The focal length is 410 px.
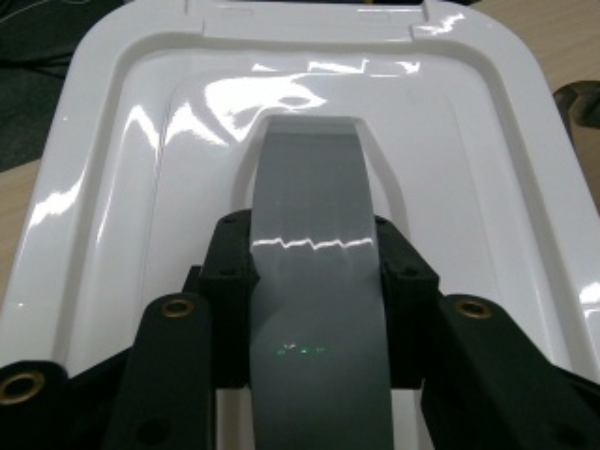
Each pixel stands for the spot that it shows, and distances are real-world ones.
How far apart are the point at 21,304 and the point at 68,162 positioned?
0.041m

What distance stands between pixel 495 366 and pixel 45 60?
176.5cm

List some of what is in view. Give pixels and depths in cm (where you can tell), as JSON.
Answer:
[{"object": "grey handle", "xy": [312, 272]}, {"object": "white lid", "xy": [104, 188], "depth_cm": 11.3}]

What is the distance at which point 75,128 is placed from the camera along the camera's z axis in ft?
0.372

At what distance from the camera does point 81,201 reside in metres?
0.101

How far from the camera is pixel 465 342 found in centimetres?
6.5

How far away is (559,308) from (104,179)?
0.126m

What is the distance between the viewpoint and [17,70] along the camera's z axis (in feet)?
4.494

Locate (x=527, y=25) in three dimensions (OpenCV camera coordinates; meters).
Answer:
(0.288, -0.254, 0.538)

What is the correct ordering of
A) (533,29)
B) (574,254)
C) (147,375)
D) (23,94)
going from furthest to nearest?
(23,94)
(533,29)
(574,254)
(147,375)

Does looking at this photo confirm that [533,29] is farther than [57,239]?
Yes

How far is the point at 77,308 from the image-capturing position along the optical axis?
9.3 centimetres

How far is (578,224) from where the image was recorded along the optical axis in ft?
0.369

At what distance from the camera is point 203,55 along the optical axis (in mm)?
150

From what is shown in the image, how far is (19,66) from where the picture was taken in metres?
1.379

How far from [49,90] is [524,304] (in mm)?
1598

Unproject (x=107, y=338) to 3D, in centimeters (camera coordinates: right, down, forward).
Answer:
(-4.5, 2.7, 9.1)

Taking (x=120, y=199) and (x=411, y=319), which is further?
(x=120, y=199)
